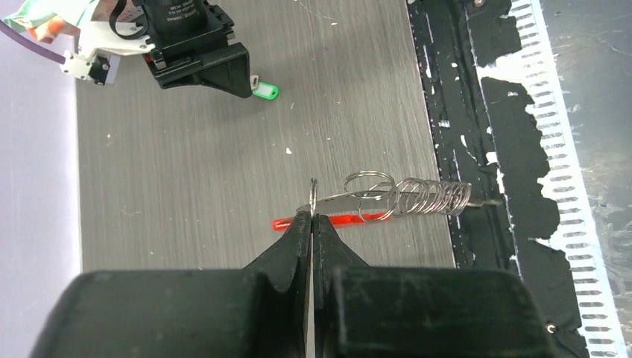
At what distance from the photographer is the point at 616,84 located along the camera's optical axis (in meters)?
0.301

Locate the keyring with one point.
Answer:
(417,196)

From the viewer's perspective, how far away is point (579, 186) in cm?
30.8

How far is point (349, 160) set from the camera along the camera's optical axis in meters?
0.416

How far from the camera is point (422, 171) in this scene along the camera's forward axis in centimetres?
37.5

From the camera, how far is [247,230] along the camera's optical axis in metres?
0.479

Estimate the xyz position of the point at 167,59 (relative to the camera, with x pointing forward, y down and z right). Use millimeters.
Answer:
(321, -122, -149)

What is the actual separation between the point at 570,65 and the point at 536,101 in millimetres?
44

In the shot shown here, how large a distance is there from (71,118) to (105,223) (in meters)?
0.264

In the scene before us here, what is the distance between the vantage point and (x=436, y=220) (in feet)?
1.200

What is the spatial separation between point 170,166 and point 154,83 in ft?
0.538

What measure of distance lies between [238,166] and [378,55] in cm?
25.5

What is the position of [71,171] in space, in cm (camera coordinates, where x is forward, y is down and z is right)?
(68.5, -2.1, -52.6)

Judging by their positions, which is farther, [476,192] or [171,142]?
[171,142]

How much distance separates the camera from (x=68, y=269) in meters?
0.658

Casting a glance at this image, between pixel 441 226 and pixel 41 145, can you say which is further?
pixel 41 145

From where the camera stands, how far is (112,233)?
0.616 m

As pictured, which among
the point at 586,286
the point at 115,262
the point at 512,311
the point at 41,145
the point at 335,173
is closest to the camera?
the point at 512,311
